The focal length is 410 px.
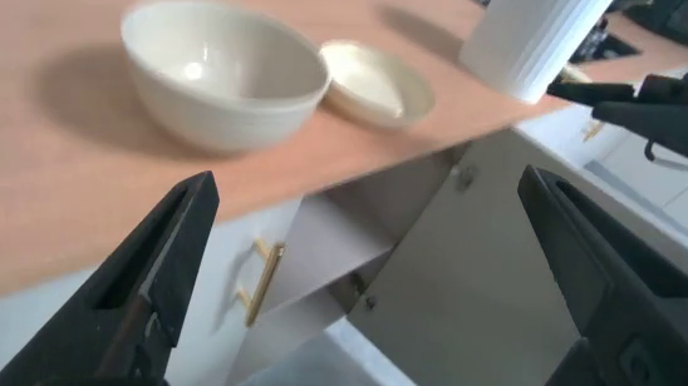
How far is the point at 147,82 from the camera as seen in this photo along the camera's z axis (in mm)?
284

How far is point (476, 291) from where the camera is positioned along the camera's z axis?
795 mm

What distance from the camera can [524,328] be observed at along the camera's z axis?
2.497ft

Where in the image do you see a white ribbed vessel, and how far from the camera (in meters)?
(536,26), 0.552 meters

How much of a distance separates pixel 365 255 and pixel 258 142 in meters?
0.545

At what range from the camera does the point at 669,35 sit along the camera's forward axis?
4.490 feet

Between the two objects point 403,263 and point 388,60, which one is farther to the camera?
point 403,263

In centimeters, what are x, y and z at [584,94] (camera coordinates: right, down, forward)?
(23.5, -9.6, 39.9)

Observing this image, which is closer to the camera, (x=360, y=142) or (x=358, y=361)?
(x=360, y=142)

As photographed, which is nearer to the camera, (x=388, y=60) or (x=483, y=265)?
(x=388, y=60)

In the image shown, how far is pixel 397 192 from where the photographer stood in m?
0.853

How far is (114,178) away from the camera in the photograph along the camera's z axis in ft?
0.980

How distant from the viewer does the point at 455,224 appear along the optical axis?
0.775 metres

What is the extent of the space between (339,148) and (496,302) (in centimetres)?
53.9

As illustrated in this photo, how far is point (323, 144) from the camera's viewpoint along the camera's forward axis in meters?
0.401

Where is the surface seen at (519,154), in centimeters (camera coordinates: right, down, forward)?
(28.3, -6.2, 66.2)

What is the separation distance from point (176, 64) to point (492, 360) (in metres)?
0.795

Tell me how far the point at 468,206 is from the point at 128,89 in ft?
1.910
